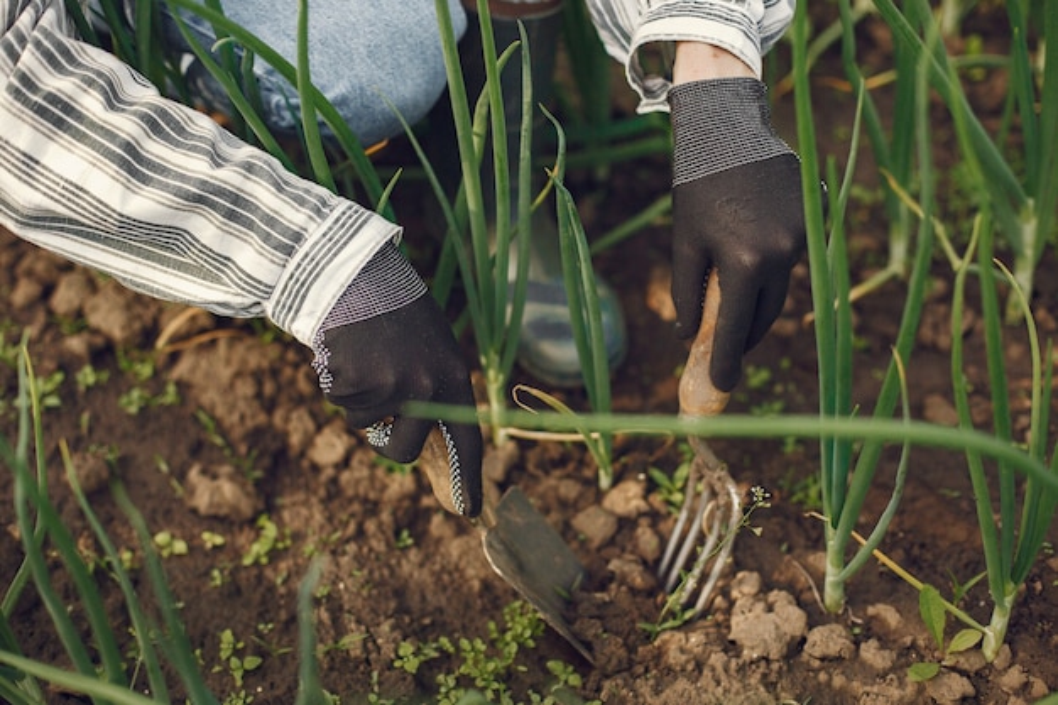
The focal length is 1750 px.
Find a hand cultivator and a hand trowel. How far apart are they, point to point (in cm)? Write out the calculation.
Hand cultivator: at (702, 484), depth ~ 107.8 cm
Hand trowel: at (516, 545), depth ~ 106.5 cm
Difference across the image ~ 12.0 cm
Depth difference = 107.8 - 106.5 = 1.3 cm
Straight-line distance = sqrt(difference across the image**2 + depth difference**2) = sqrt(12.0**2 + 1.3**2) = 12.1 cm
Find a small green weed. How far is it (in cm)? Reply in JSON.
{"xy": [675, 599], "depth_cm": 105.0}
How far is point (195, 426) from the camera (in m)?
1.175
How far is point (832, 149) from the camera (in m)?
1.367
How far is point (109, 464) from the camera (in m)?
1.146
